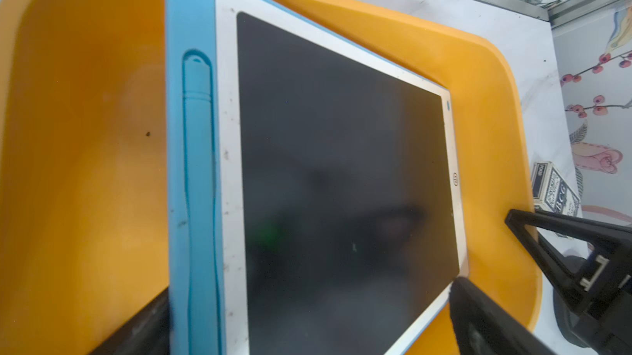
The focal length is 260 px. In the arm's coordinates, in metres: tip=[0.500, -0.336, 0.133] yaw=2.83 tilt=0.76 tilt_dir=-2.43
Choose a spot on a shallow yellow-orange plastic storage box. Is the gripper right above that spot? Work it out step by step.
Shallow yellow-orange plastic storage box: at (105, 220)
Where the gripper would land: (298, 273)
Error right in the image ~ -0.092 m
Error up in the image ~ 0.019 m
Image right, in the arm's axes = (cos(yaw), sin(yaw)) = (cos(2.83), sin(2.83)) = (-0.952, 0.307)
Image up, in the arm's axes = (-sin(yaw), cos(yaw)) = (-0.307, -0.952)
Move = error right * image right + error up * image up = -0.092 * (-0.952, 0.307) + 0.019 * (-0.307, -0.952) = (0.082, -0.046) m
Goal = tip + move = (0.500, -0.336) + (0.082, -0.046) = (0.582, -0.382) m
Distance to move = sqrt(0.082**2 + (-0.046)**2) = 0.094 m
Lined up (within 0.02 m)? 0.094 >= 0.02, so no
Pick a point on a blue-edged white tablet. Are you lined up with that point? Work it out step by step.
Blue-edged white tablet: at (317, 238)
Where the gripper would land: (298, 273)
Error right in the image ~ 0.012 m
Error up in the image ~ 0.013 m
Image right, in the arm's axes = (cos(yaw), sin(yaw)) = (cos(2.83), sin(2.83)) = (-0.952, 0.307)
Image up, in the arm's axes = (-sin(yaw), cos(yaw)) = (-0.307, -0.952)
Move = error right * image right + error up * image up = 0.012 * (-0.952, 0.307) + 0.013 * (-0.307, -0.952) = (-0.015, -0.009) m
Goal = tip + move = (0.500, -0.336) + (-0.015, -0.009) = (0.485, -0.345) m
Distance to move = sqrt((-0.015)**2 + (-0.009)**2) = 0.017 m
Lined up (within 0.02 m)? 0.017 < 0.02, so yes
